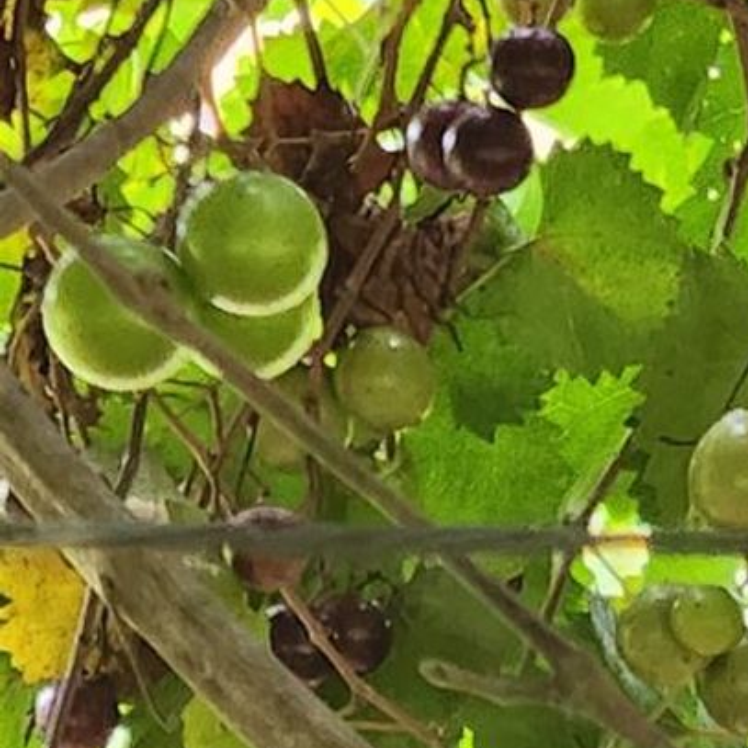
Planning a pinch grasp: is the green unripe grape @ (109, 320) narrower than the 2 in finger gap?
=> Yes.
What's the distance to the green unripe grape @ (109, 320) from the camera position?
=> About 24 in from the camera.
